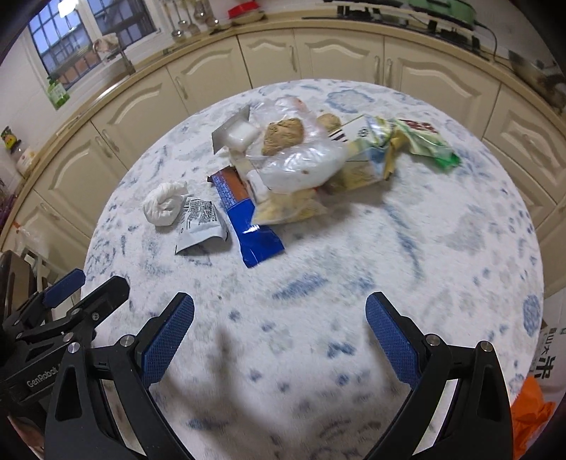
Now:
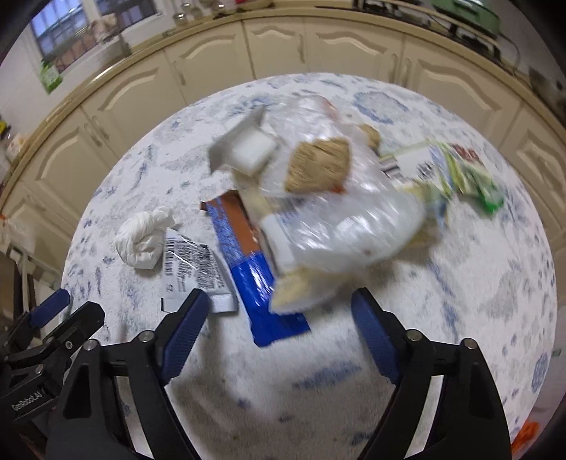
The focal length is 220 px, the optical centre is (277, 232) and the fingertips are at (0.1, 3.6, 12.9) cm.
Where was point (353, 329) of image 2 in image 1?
[319, 251]
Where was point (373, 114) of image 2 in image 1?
[341, 107]
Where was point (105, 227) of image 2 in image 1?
[130, 206]
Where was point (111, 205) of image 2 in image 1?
[134, 190]
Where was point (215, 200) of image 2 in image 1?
[218, 172]
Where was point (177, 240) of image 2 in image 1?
[190, 200]
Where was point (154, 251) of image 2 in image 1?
[173, 210]
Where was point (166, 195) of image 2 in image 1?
[180, 178]
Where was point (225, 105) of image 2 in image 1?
[224, 111]
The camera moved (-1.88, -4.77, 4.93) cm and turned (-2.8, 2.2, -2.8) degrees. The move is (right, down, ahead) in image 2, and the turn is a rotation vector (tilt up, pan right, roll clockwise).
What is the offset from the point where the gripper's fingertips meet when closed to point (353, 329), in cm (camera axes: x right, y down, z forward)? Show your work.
Same point in image 1: (319, 251)
Lens distortion: too large to triangulate
Estimated depth ≈ 10.9 cm
Right of the camera ≈ 4.2 cm
Down from the camera ≈ 5.4 cm
Offset = (right, down, depth) - fingertips = (4.2, 5.4, 10.9) - (0.1, 3.6, 12.9) = (4.1, 1.8, -2.0) cm
Between the fingers? maybe
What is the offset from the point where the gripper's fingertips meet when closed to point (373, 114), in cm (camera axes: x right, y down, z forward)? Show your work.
Same point in image 1: (341, 107)
Lens distortion: too large to triangulate
Estimated depth ≈ 19.7 cm
Right of the camera ≈ 10.3 cm
Down from the camera ≈ -12.8 cm
Offset = (right, down, depth) - fingertips = (10.3, -12.8, 19.7) - (0.1, 3.6, 12.9) = (10.2, -16.4, 6.8) cm
Between the fingers? no
